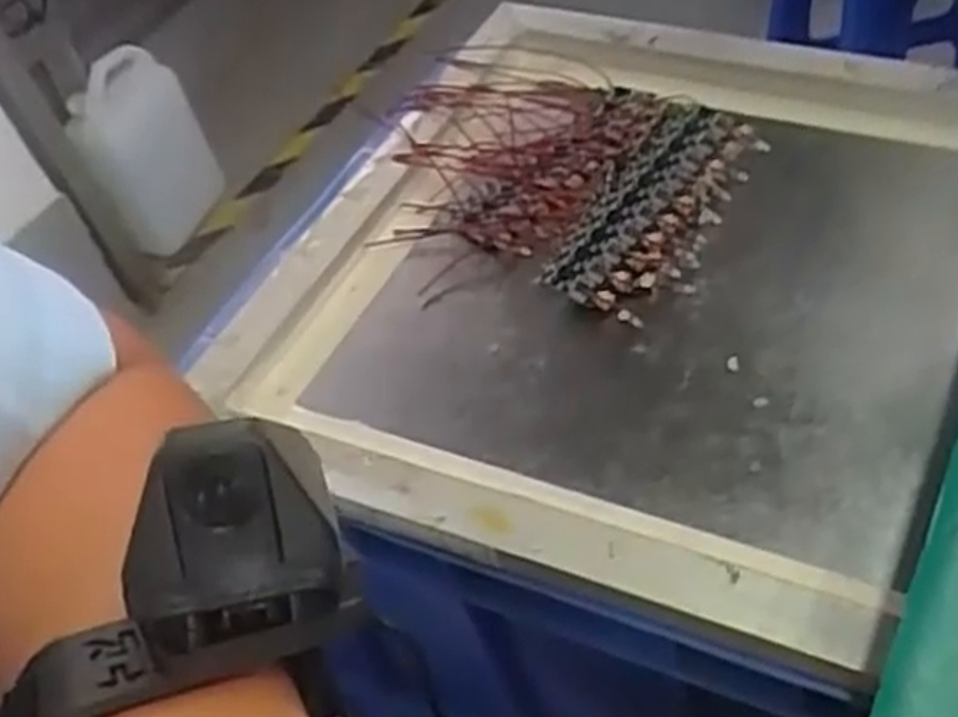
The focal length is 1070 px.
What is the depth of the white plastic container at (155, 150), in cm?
142.2
